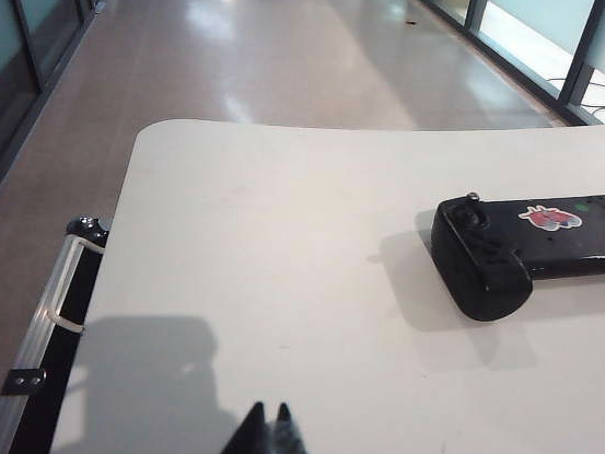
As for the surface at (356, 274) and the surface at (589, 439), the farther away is the surface at (356, 274).
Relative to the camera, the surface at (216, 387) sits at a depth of 30.5cm.
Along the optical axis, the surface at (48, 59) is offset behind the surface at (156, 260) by 197.2cm.
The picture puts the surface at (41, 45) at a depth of 226.9cm.
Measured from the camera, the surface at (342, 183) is 49.0cm away.
